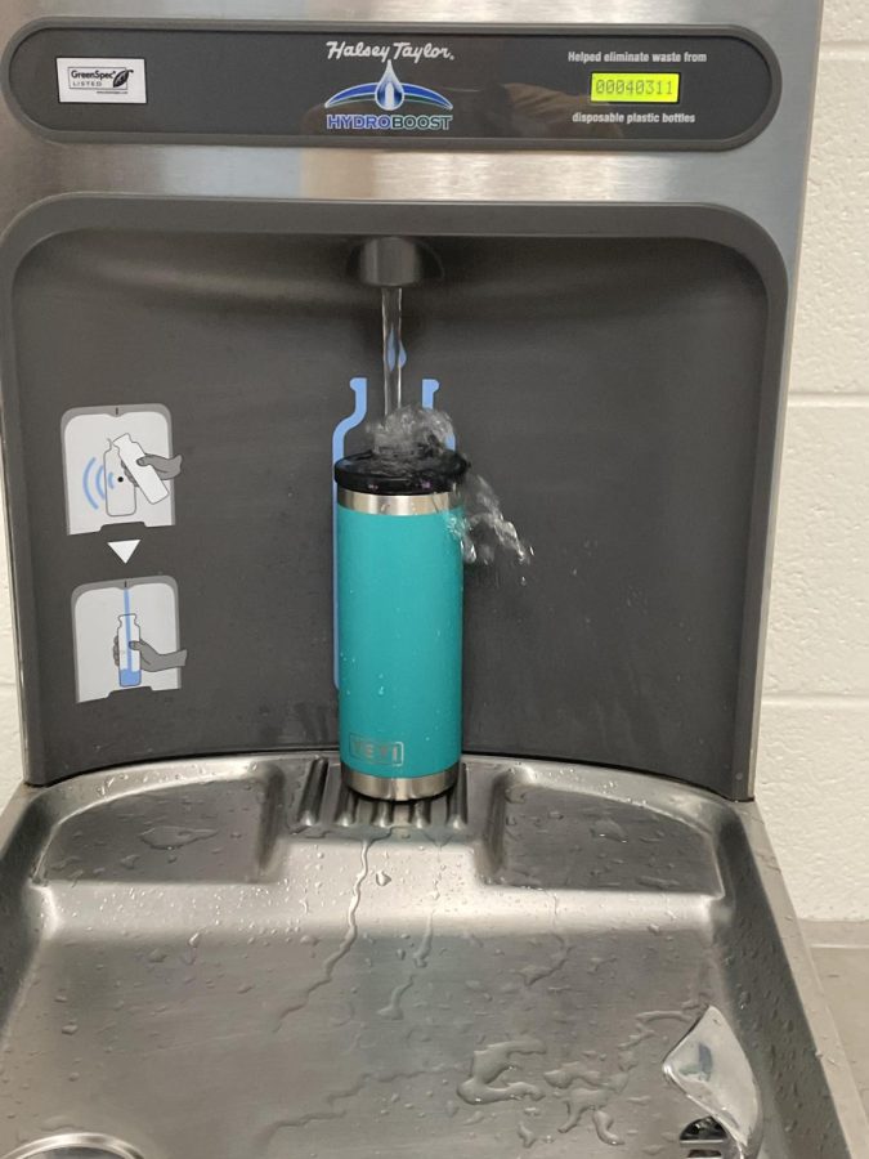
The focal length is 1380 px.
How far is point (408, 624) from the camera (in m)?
0.837
